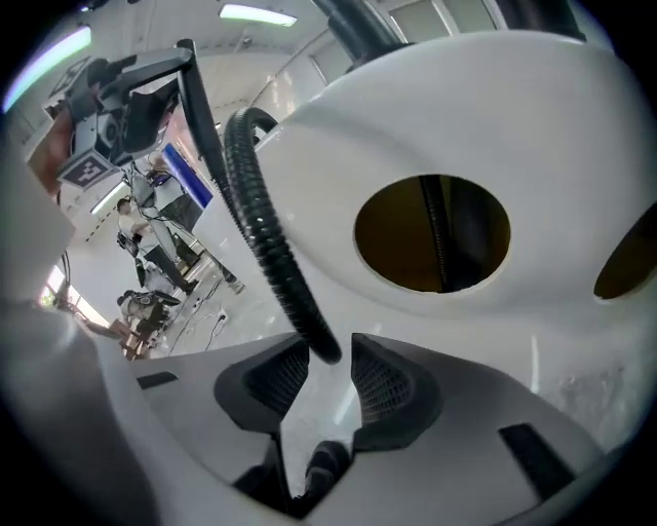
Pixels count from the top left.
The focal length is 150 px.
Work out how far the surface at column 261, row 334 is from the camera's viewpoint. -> 722 millimetres
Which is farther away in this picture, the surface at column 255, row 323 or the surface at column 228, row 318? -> the surface at column 228, row 318
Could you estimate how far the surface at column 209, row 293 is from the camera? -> 1475 millimetres
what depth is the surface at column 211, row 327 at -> 967 millimetres
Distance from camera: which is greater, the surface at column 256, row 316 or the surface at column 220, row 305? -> the surface at column 220, row 305
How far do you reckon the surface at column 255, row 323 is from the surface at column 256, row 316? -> 45 millimetres
